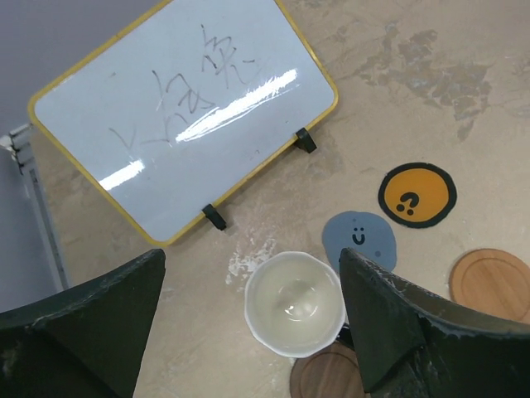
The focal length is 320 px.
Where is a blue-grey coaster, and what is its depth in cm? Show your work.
Location: (365, 232)
Endpoints: (322, 242), (395, 240)
Span in the image = sqrt((395 - 322)^2 + (242 - 240)^2) = 73 px
Real span: about 8.5 cm
Depth = focal length * real span / span in the image = 320 * 8.5 / 73 = 37.3 cm
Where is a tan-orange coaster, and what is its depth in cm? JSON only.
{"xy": [489, 279], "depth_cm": 34.9}
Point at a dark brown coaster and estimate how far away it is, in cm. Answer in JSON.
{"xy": [326, 375], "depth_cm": 34.5}
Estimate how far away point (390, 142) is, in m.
0.414
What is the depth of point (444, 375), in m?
0.062
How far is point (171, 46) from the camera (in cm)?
35.5
